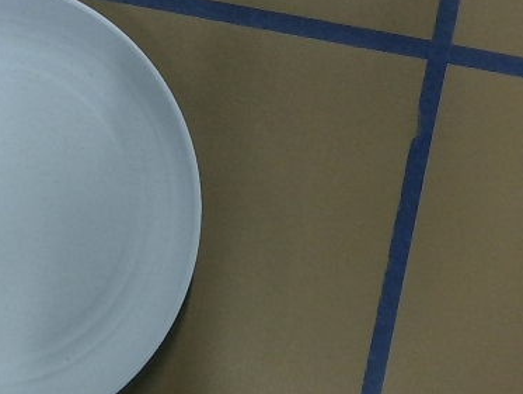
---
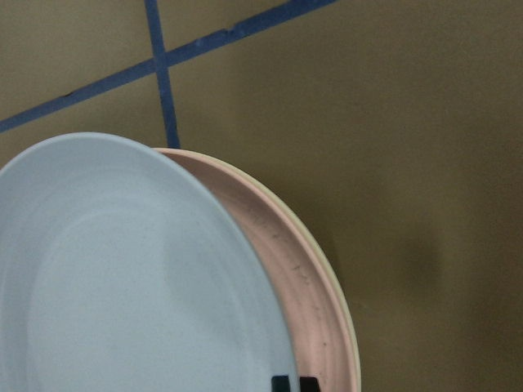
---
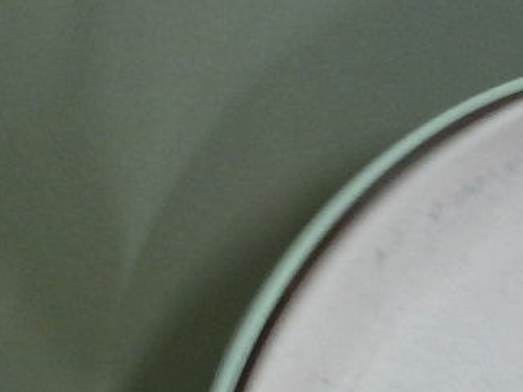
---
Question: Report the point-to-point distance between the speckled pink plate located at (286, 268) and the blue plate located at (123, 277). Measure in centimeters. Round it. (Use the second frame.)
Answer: 9

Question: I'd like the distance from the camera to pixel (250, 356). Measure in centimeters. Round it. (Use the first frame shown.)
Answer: 34

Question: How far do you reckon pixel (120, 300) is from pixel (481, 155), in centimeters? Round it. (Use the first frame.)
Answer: 20

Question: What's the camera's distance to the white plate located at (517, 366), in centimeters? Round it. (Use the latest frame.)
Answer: 21

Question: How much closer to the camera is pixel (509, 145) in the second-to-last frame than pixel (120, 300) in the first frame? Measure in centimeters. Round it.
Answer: 16

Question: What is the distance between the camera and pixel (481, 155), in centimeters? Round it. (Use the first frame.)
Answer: 34

